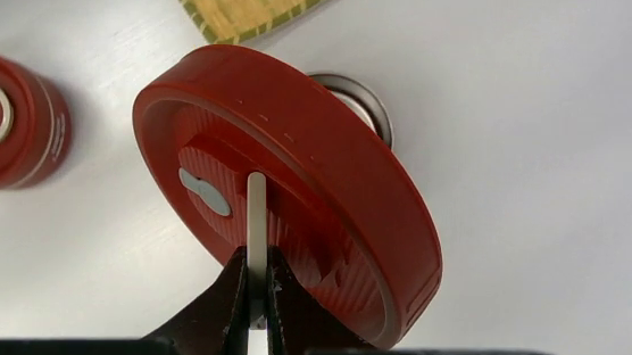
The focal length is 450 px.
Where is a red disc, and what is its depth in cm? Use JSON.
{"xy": [231, 113], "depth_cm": 10.3}
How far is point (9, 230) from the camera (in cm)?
42.5
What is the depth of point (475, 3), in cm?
38.6
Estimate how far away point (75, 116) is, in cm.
41.8
